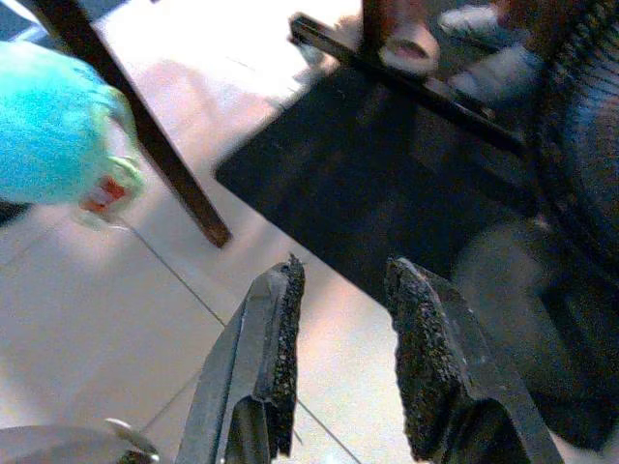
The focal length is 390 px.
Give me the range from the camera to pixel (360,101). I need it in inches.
41.1 inches
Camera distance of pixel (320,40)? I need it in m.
1.027 metres
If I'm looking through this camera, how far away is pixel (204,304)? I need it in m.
0.843 metres
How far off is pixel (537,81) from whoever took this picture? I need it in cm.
44.7 centimetres
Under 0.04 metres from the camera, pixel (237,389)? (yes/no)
No
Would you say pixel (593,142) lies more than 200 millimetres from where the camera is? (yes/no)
Yes
